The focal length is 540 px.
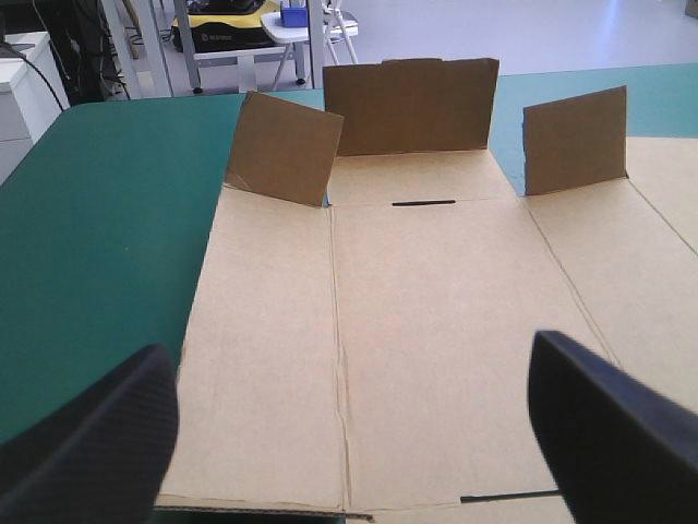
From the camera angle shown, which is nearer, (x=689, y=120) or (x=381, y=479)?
(x=381, y=479)

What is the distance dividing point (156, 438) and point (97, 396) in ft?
0.07

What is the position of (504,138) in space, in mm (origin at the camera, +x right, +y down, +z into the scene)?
(179, -109, 609)

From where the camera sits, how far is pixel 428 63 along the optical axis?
20.97 inches

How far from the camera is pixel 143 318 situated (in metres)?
0.40

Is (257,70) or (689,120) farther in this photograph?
(257,70)

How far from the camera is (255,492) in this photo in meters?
0.28

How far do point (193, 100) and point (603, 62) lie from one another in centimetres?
248.1

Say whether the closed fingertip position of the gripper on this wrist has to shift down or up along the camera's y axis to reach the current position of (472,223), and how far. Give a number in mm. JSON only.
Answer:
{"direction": "up", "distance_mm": 42}

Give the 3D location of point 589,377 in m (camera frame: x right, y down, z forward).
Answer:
(0.042, 0.024, 0.094)

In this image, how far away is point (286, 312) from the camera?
39.7 centimetres

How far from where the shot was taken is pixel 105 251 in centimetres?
46.6

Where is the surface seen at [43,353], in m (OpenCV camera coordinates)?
(-0.208, 0.081, 0.376)

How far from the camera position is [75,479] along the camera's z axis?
79 millimetres

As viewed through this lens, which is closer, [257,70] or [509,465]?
[509,465]

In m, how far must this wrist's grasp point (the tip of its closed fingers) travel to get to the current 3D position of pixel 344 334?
0.26

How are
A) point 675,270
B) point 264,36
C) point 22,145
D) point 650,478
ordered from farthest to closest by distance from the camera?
1. point 264,36
2. point 22,145
3. point 675,270
4. point 650,478

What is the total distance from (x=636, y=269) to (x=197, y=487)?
0.35 m

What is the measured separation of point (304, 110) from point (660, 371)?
0.33 metres

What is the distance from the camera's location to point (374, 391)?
0.34 meters

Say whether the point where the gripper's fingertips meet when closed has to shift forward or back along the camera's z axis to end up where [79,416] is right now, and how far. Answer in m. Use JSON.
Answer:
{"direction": "back", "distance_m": 0.033}

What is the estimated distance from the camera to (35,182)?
22.33 inches

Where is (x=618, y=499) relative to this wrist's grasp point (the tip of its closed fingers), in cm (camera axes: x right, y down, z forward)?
(4.1, 1.0, -3.5)

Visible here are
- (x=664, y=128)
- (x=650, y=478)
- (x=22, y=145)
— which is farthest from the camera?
(x=22, y=145)

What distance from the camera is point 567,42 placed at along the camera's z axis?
2.89 m

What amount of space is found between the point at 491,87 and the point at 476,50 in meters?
2.51

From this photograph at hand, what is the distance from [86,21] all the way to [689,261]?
2342 mm
